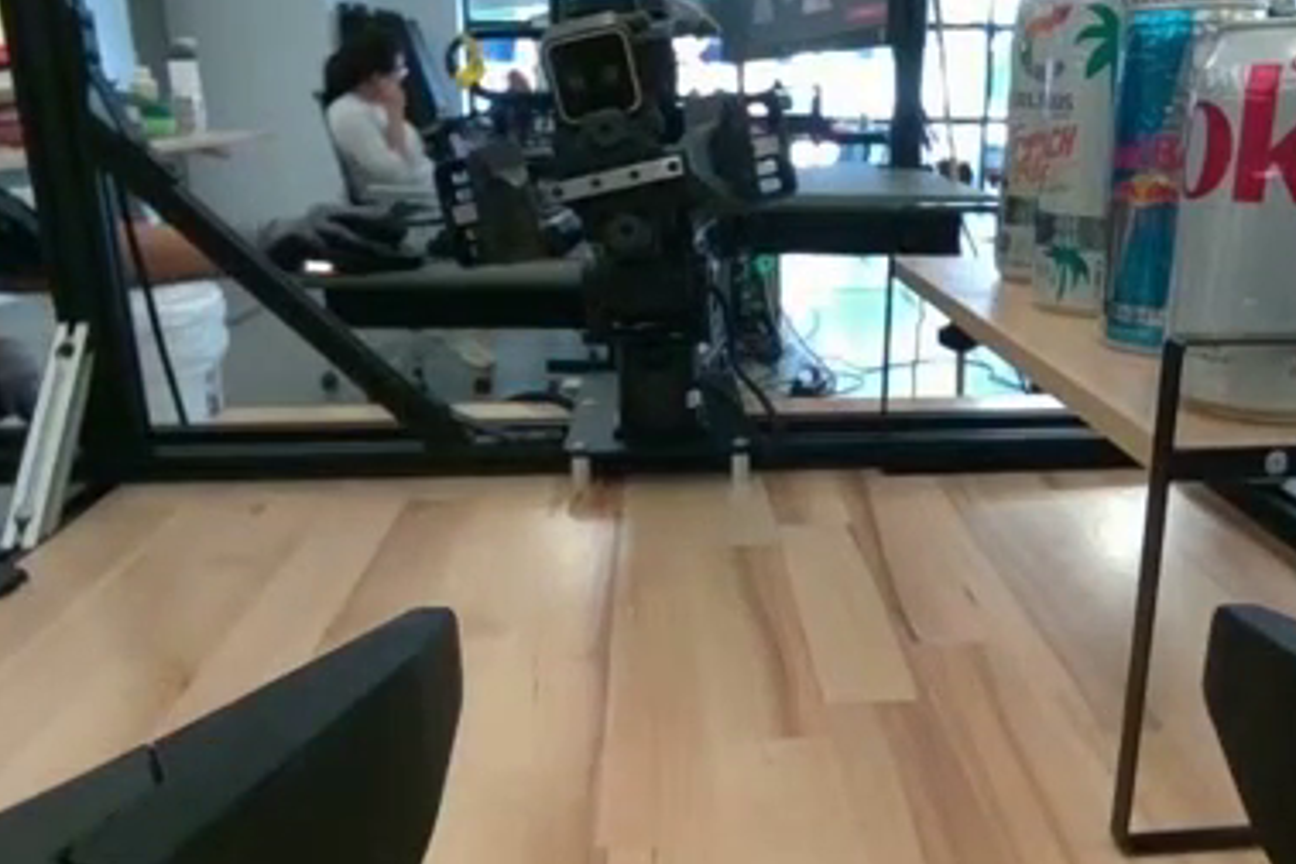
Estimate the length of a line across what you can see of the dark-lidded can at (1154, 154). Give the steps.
True size ≈ 13.3 cm
Edge pixels: (1104, 325), (1198, 10)
Size in pixels = √((1198 - 1104)² + (325 - 10)²) = 329 px
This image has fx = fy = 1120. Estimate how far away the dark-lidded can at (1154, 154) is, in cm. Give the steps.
Depth = focal length · true size / size in pixels = 1120 · 13.3 / 329 = 45.3 cm
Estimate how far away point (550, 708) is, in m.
0.490
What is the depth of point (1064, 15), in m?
0.528
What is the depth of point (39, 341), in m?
0.811
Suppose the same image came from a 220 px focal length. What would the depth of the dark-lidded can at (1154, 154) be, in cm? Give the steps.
Depth = focal length · true size / size in pixels = 220 · 13.3 / 329 = 8.9 cm
